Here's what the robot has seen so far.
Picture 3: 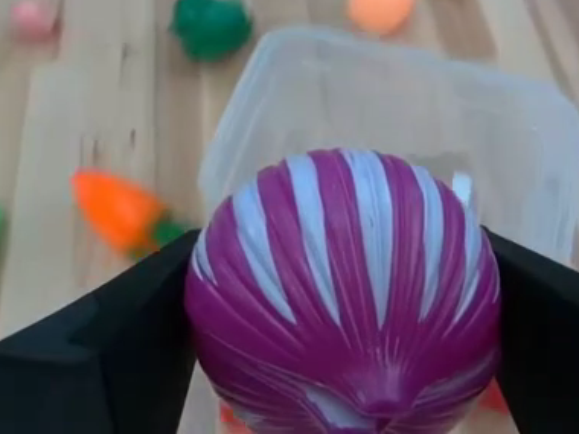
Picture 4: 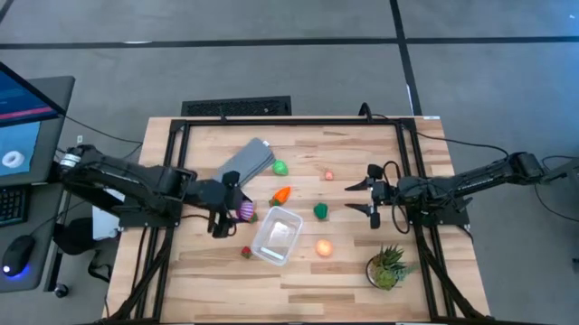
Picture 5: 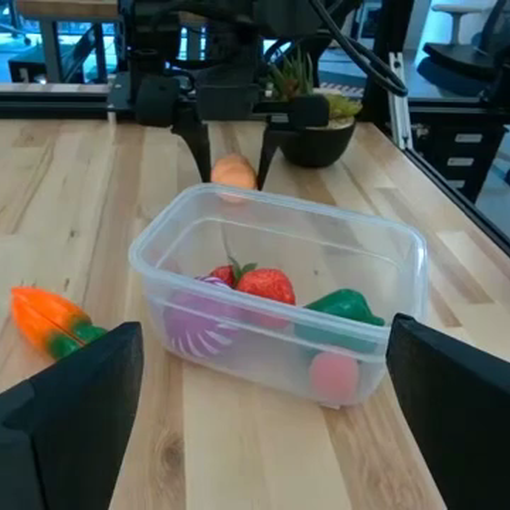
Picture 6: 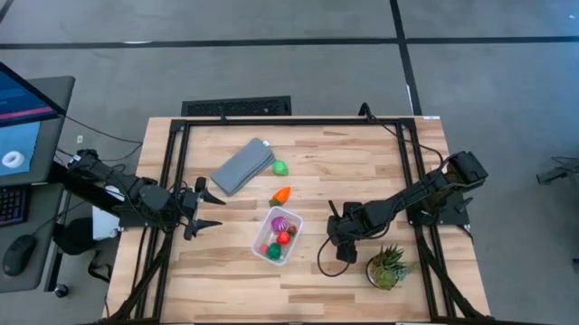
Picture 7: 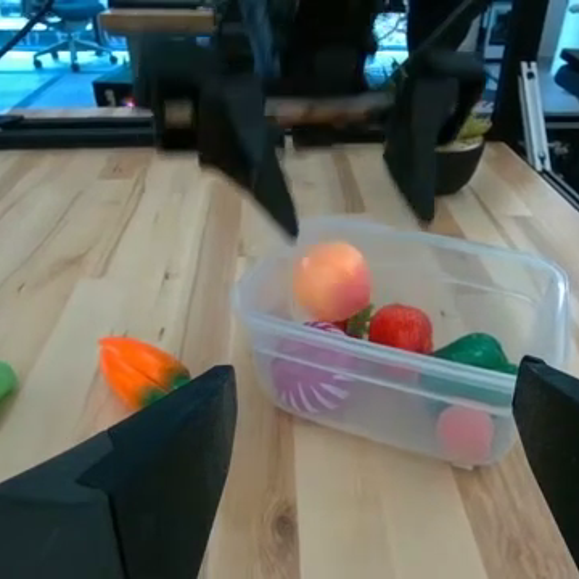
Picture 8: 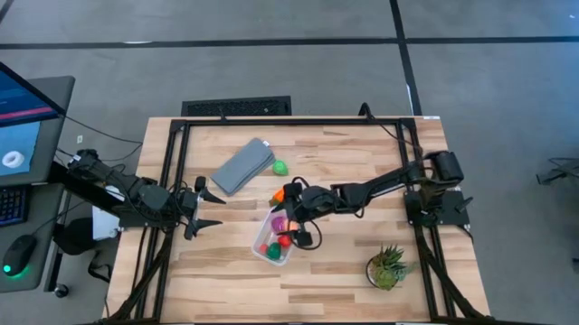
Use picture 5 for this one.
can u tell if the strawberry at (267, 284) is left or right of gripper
right
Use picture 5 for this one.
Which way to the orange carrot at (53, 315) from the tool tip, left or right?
left
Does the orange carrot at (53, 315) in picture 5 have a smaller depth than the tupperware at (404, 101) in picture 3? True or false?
true
